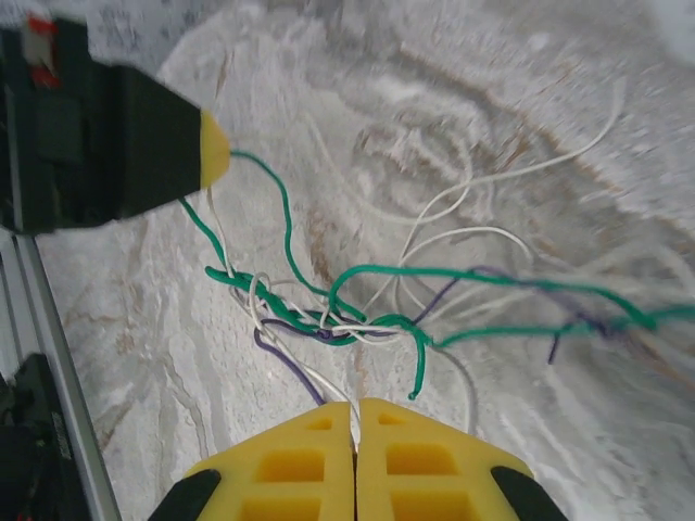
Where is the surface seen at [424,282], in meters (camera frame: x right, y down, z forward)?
(0.036, 0.011, 0.206)

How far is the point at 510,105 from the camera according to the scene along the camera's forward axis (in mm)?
214

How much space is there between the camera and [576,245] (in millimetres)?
176

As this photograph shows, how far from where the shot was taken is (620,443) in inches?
5.78

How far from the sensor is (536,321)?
6.85 inches

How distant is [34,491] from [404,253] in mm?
295

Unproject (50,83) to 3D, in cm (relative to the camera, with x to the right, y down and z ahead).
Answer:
(-9.0, -5.4, 12.7)

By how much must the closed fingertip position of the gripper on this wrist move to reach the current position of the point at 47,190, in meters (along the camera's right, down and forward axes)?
(-0.092, -0.057, 0.033)

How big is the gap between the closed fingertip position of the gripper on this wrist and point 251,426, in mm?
156

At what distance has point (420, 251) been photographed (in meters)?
0.213

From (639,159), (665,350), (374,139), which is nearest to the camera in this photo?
(665,350)

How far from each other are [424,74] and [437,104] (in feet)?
0.088

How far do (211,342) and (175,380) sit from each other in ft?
0.119

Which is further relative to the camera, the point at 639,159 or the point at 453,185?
the point at 453,185

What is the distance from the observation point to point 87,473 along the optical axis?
0.286 meters

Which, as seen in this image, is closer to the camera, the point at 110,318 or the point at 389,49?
the point at 389,49

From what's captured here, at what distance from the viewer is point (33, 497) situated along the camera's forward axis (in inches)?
11.10

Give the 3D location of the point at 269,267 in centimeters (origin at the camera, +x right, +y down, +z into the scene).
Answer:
(-4.9, 0.4, 26.2)

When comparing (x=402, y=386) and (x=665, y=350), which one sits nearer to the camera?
(x=665, y=350)

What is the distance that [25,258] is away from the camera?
0.457 meters

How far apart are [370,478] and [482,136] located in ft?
0.634

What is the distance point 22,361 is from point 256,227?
0.265 m

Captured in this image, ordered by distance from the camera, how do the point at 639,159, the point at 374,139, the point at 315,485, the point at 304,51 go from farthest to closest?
1. the point at 304,51
2. the point at 374,139
3. the point at 639,159
4. the point at 315,485

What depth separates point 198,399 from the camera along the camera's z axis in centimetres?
25.6

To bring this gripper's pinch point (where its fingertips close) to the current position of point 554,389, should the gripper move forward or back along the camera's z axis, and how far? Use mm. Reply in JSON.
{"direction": "forward", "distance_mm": 69}

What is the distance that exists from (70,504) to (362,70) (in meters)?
0.344

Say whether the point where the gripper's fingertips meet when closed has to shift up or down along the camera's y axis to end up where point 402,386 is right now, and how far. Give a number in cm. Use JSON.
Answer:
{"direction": "down", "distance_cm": 2.2}
